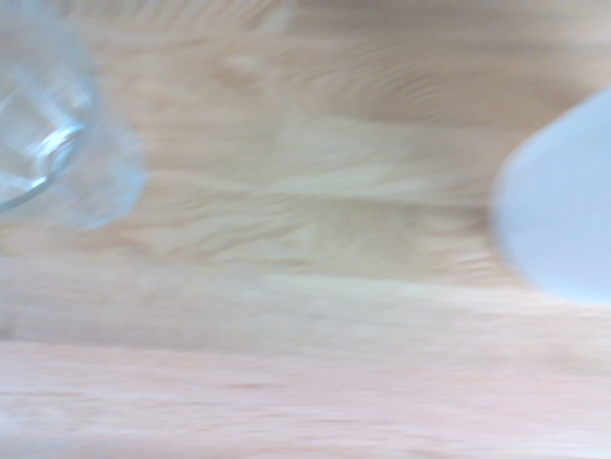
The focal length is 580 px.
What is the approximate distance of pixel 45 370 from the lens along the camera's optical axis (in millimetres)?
351

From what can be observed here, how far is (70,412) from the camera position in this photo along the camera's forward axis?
0.35 meters

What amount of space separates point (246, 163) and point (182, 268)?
77 mm

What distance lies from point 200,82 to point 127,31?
2.23 inches

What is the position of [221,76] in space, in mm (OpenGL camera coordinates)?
(-54, 99, -371)

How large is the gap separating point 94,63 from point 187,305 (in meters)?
0.16

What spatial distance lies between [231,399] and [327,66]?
219 mm

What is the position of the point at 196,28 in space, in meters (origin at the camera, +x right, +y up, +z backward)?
(-0.070, 0.130, -0.373)

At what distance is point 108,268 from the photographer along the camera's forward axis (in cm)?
35.8

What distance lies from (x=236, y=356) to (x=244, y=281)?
4.6cm

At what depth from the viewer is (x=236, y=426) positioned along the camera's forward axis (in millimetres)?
355

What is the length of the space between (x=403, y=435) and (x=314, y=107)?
0.21 m

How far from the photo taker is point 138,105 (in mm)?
367

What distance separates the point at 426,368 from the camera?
36.5cm

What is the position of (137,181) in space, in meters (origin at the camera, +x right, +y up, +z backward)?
(-0.104, 0.031, -0.360)

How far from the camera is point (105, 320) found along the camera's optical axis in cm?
35.5

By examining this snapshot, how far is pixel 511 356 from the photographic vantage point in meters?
0.37

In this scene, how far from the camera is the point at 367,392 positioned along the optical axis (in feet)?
1.19
